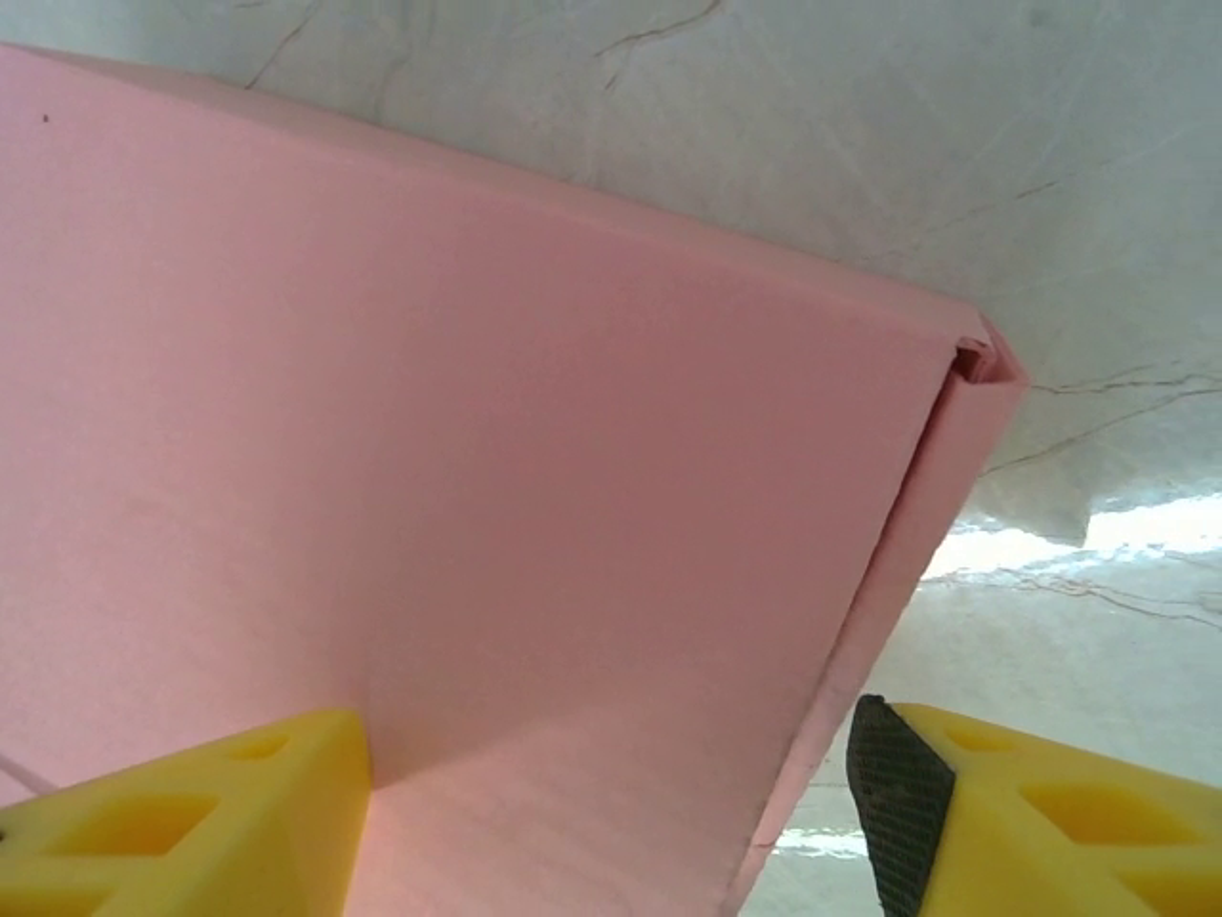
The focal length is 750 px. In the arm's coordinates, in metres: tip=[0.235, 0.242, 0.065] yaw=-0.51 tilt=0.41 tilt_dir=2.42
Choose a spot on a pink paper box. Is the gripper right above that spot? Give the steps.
Pink paper box: at (575, 482)
Going straight down, the gripper lands at: (614, 744)
Offset right in the picture ≈ -0.004 m
Offset up in the picture ≈ 0.036 m
Picture right, in the arm's axes = (cos(yaw), sin(yaw)) = (cos(-0.51), sin(-0.51)) = (0.873, -0.488)
Picture up, in the arm's axes = (-sin(yaw), cos(yaw)) = (0.488, 0.873)
Move = offset right · picture right + offset up · picture up = -0.004 · (0.873, -0.488) + 0.036 · (0.488, 0.873) = (0.014, 0.033) m
New position = tip + move = (0.235, 0.242) + (0.014, 0.033) = (0.249, 0.275) m
Distance to move = √(0.014² + 0.033²) = 0.036 m
Lined up (within 0.02 m)? 0.036 ≥ 0.02, so no
